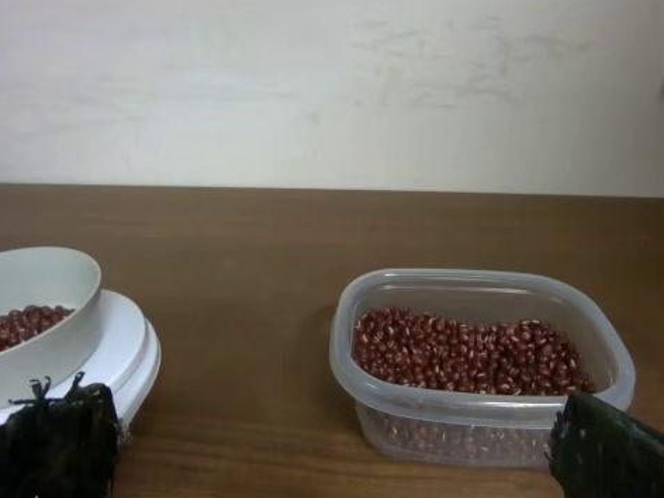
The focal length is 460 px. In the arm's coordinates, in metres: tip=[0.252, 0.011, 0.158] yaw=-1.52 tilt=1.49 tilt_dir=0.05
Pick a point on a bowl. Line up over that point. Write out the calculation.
Bowl: pixel (47, 275)
Going straight down, the gripper lands: below the image
Offset right in the image ≈ -0.215 m
Offset up in the image ≈ 0.207 m
Image right, in the arm's axes = (cos(yaw), sin(yaw)) = (cos(-1.52), sin(-1.52)) = (0.051, -0.999)
Image up, in the arm's axes = (-sin(yaw), cos(yaw)) = (0.999, 0.051)
Move = offset right × image right + offset up × image up = -0.215 × (0.051, -0.999) + 0.207 × (0.999, 0.051) = (0.196, 0.225) m
New position = tip + move = (0.252, 0.011) + (0.196, 0.225) = (0.448, 0.236) m
Length of the move = √(0.196² + 0.225²) = 0.298 m
Lined up already (within 0.02 m)? 0.298 ≥ 0.02, so no
